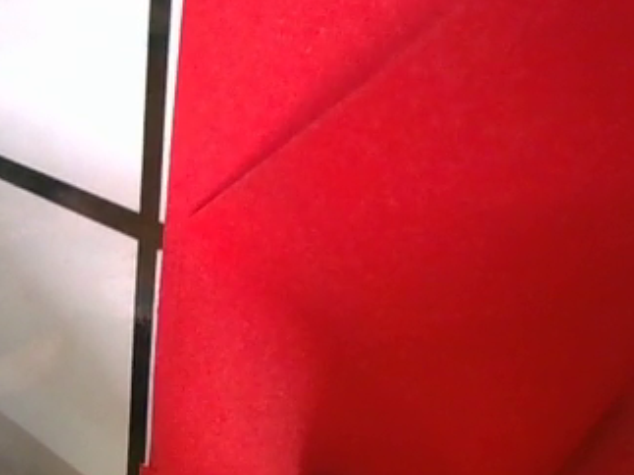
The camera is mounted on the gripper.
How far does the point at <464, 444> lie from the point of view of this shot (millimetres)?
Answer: 77 mm
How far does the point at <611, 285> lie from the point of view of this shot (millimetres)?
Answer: 65 mm
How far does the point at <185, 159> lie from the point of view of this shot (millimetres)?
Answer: 96 mm
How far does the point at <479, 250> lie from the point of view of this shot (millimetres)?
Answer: 71 mm
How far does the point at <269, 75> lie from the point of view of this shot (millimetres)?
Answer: 84 mm
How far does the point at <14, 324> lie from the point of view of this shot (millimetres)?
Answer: 131 mm
